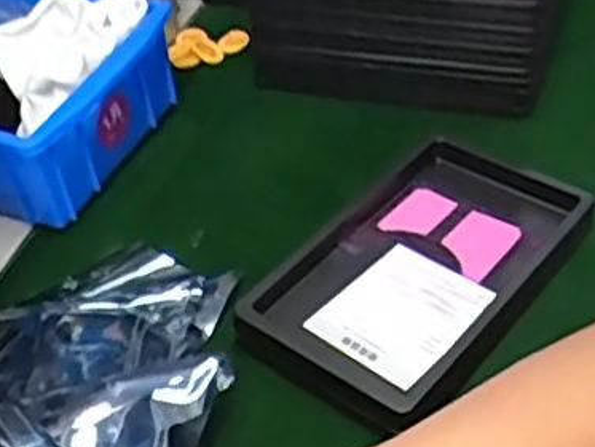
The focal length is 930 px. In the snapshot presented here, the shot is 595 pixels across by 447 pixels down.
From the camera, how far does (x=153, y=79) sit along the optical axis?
0.529m

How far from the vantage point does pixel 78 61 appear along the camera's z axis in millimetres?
486

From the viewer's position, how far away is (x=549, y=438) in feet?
0.989

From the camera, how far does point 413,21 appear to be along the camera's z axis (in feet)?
1.665

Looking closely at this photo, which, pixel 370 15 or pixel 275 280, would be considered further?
pixel 370 15

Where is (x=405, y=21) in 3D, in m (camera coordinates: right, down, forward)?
(0.059, -0.109, 0.508)

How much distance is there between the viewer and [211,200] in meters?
0.501

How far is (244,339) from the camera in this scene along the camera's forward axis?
0.401 meters

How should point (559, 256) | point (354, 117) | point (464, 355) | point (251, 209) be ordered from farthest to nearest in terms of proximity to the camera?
point (354, 117)
point (251, 209)
point (559, 256)
point (464, 355)

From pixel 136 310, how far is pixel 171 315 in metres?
0.017

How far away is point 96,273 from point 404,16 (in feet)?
0.700

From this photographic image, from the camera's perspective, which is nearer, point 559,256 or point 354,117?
point 559,256

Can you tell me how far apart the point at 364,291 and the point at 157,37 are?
0.649ft

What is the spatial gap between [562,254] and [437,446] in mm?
170

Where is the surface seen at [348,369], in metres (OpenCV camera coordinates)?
(0.021, 0.060, 0.384)

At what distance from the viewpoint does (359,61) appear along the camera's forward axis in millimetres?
531

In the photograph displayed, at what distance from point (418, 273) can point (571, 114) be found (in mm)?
158

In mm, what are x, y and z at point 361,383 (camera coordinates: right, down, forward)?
(26, 64, 377)

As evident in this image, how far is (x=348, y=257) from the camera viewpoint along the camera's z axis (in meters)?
0.441

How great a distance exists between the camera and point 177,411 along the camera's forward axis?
0.357m

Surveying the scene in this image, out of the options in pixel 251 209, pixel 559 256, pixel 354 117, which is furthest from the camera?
pixel 354 117

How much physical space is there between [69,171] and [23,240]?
45mm
